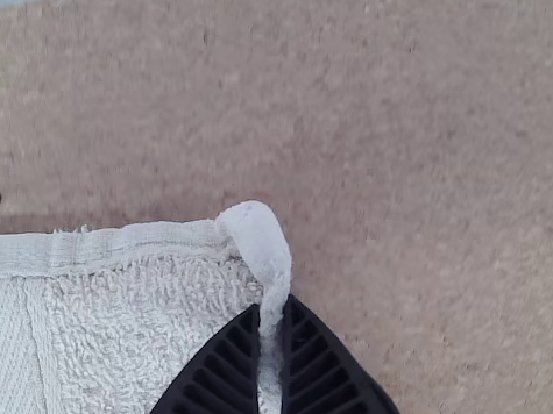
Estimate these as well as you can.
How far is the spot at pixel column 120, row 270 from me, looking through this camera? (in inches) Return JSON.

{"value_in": 5.2}

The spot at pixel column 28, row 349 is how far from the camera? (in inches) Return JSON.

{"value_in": 5.1}

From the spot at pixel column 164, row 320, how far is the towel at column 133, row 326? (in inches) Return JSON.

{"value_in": 0.3}

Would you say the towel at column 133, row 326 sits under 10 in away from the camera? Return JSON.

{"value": true}

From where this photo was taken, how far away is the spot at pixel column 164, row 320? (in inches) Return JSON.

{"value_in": 5.1}

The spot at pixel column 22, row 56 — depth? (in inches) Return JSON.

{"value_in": 5.5}

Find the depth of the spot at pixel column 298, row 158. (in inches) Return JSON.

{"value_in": 5.4}

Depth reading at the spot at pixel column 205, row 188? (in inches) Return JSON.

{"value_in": 5.4}

